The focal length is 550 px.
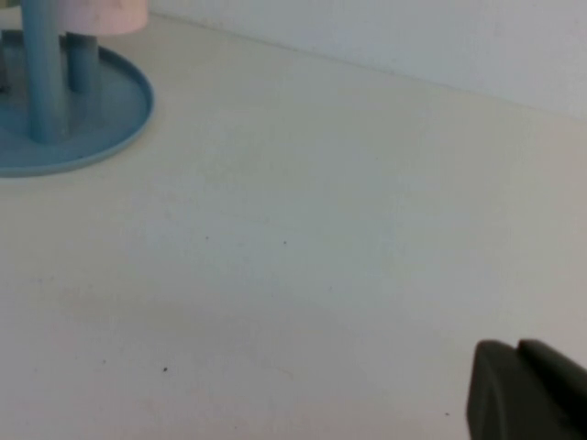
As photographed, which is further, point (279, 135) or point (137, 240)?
point (279, 135)

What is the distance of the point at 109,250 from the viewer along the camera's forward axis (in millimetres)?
314

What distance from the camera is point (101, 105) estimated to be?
16.08 inches

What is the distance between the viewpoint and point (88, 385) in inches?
10.02

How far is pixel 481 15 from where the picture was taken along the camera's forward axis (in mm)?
495

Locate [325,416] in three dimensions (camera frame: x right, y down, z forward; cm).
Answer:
(1.6, 8.8, 26.7)

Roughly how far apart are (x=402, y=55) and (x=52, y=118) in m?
0.322

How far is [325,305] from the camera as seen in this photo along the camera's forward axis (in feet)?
1.039

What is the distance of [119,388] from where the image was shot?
25.7 cm

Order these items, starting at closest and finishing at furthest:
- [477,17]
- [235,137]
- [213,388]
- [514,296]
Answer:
[213,388]
[514,296]
[235,137]
[477,17]

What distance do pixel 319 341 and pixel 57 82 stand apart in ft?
0.758

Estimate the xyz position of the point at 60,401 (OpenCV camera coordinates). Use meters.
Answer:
(-0.102, 0.075, 0.247)

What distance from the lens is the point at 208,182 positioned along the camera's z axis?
373 millimetres

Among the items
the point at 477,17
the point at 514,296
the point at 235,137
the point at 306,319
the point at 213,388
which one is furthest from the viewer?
the point at 477,17

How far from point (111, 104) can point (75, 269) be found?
161 millimetres

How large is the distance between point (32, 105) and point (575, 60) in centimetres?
45.5

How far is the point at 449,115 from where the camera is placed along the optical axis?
1.655 feet

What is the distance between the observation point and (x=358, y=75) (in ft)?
1.724

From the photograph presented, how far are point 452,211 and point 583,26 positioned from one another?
0.758 ft

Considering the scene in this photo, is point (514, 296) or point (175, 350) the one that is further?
point (514, 296)

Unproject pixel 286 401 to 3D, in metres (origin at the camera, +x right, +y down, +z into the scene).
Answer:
(-0.002, 0.082, 0.269)

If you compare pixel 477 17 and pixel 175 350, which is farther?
pixel 477 17

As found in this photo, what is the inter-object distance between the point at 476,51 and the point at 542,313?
0.277 m
